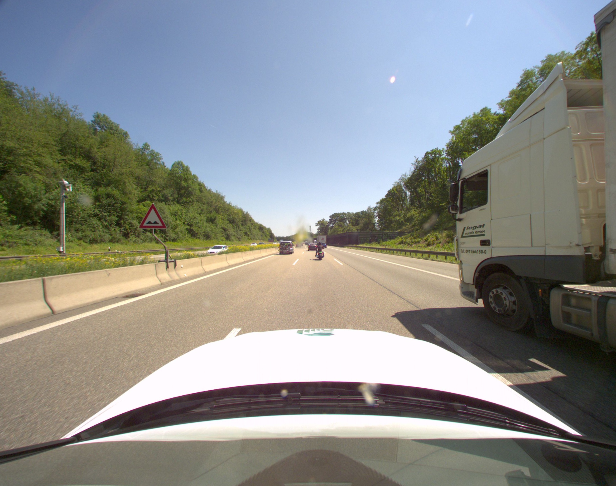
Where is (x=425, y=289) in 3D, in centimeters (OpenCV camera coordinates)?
(366, 152, 746)

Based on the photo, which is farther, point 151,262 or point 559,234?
point 151,262

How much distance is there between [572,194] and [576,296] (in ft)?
4.17

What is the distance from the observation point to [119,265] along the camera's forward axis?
725 centimetres

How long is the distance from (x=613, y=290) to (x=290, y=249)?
28433mm

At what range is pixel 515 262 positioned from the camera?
3677 millimetres

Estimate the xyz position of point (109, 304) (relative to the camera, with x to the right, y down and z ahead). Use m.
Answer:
(-5.36, 1.63, 6.09)

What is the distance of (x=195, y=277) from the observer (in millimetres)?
11037

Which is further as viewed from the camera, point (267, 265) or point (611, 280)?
point (267, 265)

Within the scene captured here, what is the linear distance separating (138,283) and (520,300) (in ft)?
32.7

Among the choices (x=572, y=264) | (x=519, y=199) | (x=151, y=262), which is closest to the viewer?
(x=572, y=264)

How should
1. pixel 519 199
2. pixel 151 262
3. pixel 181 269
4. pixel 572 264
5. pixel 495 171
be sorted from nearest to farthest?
1. pixel 572 264
2. pixel 519 199
3. pixel 495 171
4. pixel 151 262
5. pixel 181 269

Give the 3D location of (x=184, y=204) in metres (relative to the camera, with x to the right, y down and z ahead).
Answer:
(-37.91, -10.77, 68.36)

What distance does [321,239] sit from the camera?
254 ft

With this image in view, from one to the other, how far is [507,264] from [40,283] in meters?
9.20

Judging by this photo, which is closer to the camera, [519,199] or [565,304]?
[565,304]

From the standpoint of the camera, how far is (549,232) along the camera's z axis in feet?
10.4

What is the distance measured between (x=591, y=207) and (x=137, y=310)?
8048 millimetres

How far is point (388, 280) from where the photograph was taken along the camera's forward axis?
30.3 feet

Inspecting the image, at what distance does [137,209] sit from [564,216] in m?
58.6

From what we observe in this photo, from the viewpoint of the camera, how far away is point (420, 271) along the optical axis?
479 inches

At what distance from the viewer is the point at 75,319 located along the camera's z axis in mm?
4870

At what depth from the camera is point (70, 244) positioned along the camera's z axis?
3081cm
